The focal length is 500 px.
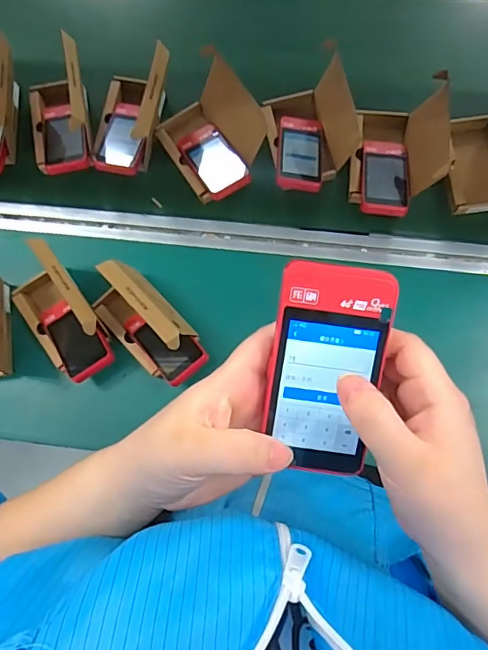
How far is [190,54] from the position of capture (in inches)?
38.29

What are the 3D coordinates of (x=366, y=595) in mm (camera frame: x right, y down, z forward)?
(64, 143, 266)

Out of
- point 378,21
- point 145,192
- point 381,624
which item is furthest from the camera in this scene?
point 378,21

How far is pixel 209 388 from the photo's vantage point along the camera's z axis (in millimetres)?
283

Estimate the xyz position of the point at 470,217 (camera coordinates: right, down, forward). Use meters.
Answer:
(0.334, -0.159, 0.745)

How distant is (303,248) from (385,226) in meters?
0.126

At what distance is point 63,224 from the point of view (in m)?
0.763

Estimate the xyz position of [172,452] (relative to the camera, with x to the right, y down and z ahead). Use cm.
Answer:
(-3.8, 6.8, 26.7)

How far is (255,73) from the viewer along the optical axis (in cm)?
97.0

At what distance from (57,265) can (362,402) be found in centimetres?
47.3

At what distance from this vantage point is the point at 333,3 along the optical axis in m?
0.858

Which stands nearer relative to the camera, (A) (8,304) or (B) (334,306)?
(B) (334,306)

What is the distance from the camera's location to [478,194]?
2.450 feet

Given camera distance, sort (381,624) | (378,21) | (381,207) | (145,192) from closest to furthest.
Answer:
1. (381,624)
2. (381,207)
3. (145,192)
4. (378,21)

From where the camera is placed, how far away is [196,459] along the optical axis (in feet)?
0.856

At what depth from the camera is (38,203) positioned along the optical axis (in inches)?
30.75

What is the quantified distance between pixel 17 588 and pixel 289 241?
58.3 cm

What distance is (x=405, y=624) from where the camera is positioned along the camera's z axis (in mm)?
257

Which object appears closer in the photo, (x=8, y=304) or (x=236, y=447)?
(x=236, y=447)

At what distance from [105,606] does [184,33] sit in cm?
96.9

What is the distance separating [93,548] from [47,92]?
757mm

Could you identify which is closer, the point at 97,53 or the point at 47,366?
the point at 47,366

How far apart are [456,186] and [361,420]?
599 millimetres
